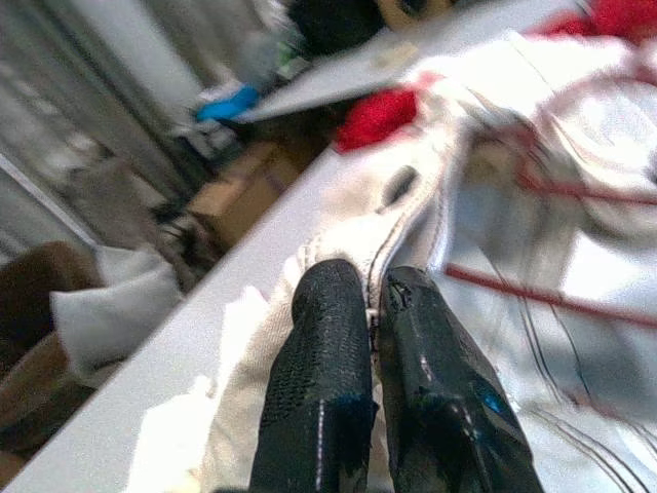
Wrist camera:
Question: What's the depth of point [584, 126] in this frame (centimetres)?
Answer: 41.1

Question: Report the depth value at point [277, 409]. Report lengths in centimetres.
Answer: 6.1

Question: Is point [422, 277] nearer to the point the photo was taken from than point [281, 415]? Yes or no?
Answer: No

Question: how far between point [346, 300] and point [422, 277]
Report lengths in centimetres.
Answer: 1.9

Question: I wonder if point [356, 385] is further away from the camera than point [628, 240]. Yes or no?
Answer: No

